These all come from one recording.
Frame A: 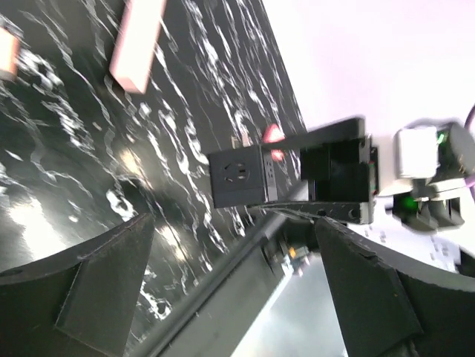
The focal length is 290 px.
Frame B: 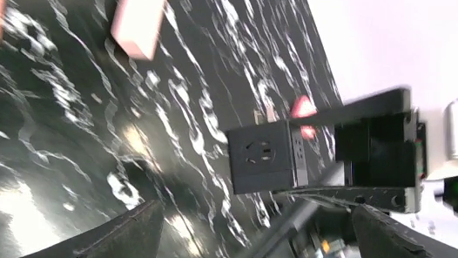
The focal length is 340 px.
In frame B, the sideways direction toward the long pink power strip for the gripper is left.
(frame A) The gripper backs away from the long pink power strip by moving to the right.
